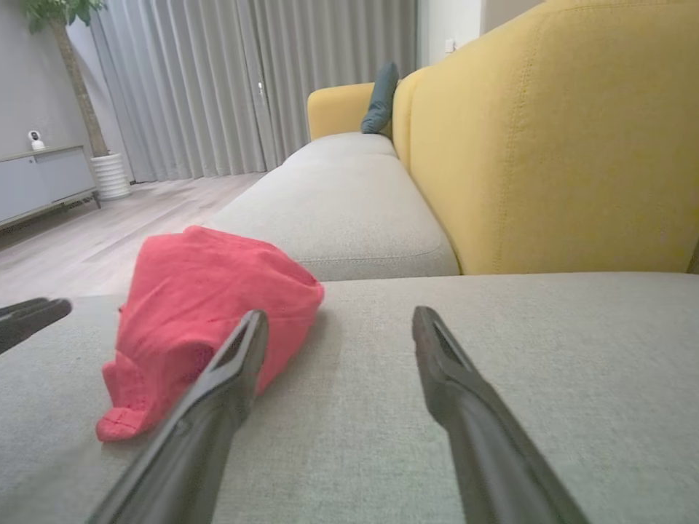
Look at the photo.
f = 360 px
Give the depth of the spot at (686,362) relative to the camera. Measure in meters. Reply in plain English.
I'd estimate 0.26 m.
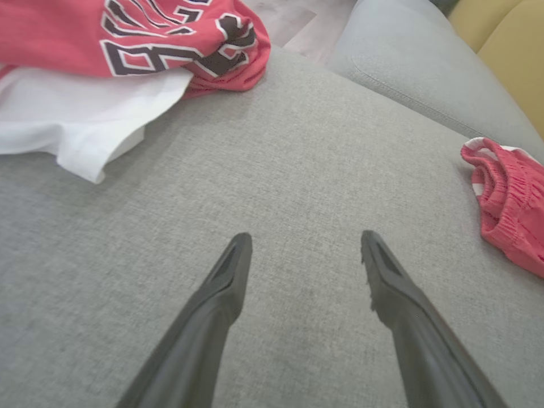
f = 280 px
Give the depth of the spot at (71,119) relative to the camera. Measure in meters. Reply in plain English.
I'd estimate 0.17 m.
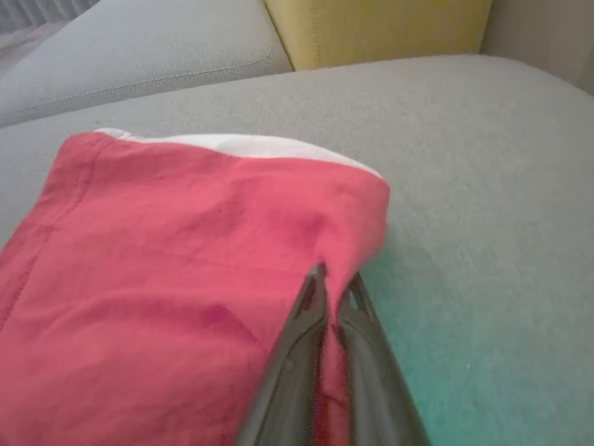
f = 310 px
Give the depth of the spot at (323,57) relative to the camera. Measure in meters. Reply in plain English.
I'd estimate 0.49 m.
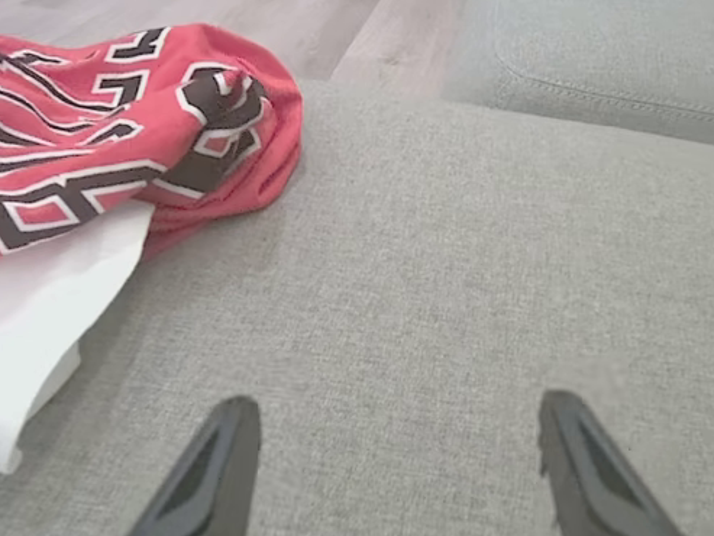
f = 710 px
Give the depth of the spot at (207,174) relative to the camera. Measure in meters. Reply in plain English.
I'd estimate 0.27 m.
